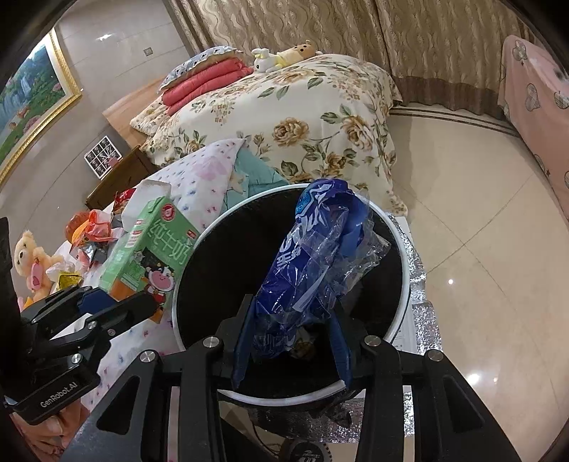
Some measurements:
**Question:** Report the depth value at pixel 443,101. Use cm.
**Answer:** 113.2 cm

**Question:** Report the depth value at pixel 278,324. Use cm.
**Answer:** 10.5 cm

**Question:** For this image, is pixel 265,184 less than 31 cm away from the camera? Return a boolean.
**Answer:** False

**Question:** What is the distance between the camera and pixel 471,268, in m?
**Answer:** 0.495 m

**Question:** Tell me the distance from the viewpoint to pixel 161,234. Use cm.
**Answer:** 13.9 cm

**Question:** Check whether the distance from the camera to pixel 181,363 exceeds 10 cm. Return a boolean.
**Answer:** False

